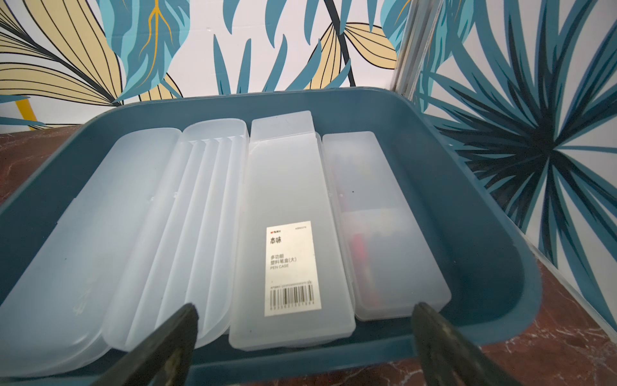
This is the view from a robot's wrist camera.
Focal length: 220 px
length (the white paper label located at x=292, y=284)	5.5 cm.
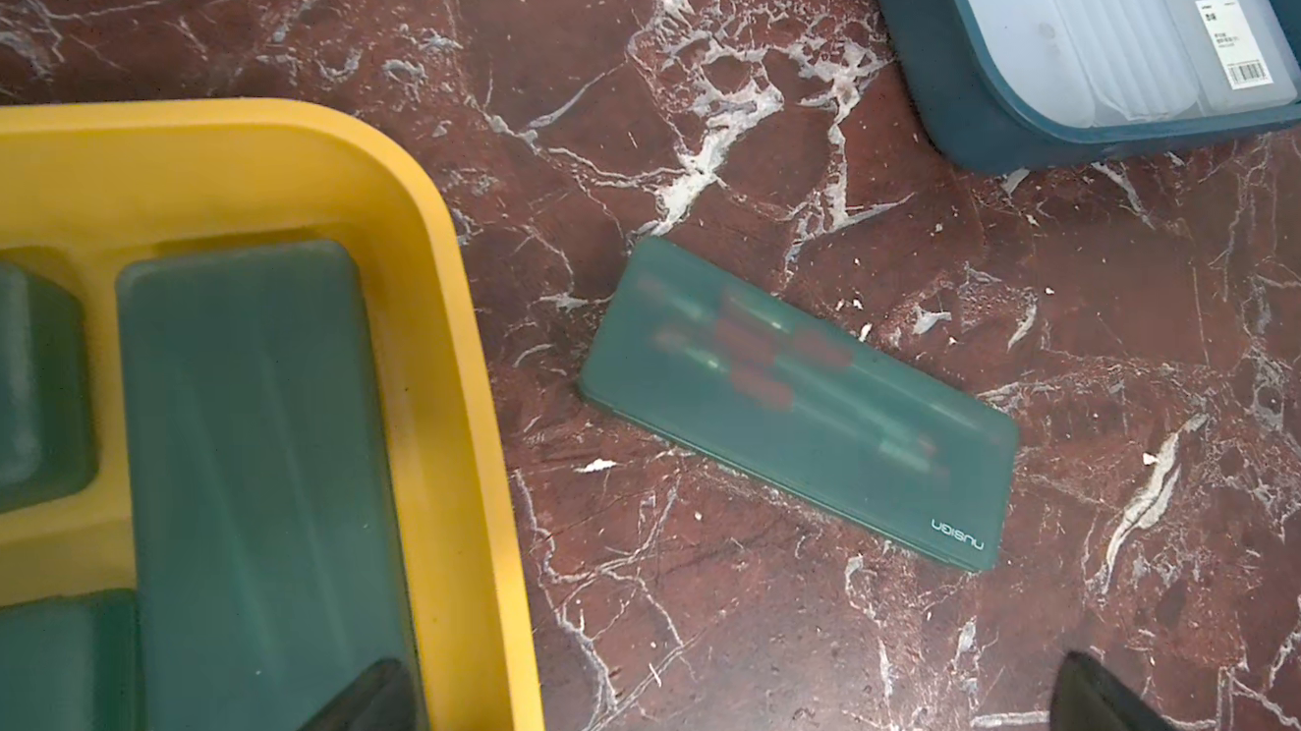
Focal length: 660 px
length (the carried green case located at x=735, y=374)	19.7 cm.
